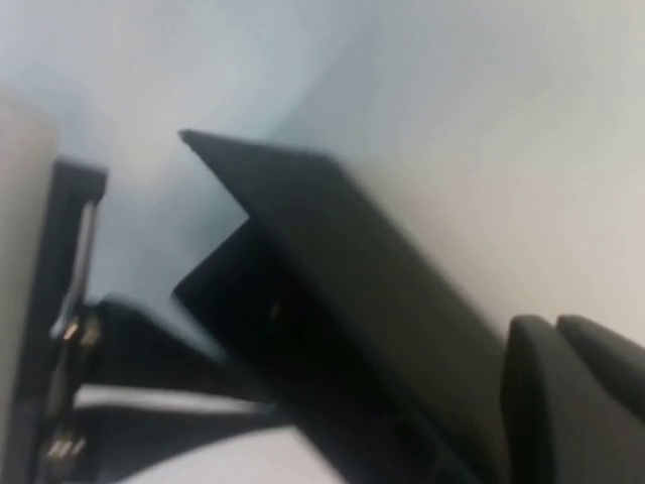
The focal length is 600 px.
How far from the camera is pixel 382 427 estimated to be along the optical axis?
0.575ft

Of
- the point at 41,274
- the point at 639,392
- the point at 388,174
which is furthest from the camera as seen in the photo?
the point at 388,174

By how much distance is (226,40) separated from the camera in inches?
8.68

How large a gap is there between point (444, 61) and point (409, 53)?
1.2cm

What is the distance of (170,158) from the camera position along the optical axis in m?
0.233

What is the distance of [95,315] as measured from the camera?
0.570 ft

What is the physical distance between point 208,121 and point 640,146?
0.145m

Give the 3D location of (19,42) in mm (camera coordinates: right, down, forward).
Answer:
(-122, -85, 253)

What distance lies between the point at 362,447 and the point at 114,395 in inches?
2.83

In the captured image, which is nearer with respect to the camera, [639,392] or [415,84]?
[639,392]

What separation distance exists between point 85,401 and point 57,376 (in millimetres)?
10

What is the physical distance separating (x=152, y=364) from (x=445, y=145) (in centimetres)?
11.7

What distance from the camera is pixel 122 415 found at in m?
0.169

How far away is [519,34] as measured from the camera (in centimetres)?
19.1

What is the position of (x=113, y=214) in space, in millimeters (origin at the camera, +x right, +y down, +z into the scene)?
(-80, -14, 244)

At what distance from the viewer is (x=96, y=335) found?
0.172 metres

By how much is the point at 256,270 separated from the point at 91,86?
115 millimetres

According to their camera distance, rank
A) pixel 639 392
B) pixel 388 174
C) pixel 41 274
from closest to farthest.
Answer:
1. pixel 639 392
2. pixel 41 274
3. pixel 388 174

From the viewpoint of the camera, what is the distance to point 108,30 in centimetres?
23.9

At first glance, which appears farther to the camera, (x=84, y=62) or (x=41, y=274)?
(x=84, y=62)

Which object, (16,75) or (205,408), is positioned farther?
(16,75)

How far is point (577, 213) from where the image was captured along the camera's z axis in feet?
0.639

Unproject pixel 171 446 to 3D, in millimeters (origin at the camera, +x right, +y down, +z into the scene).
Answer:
(-41, 57, 177)
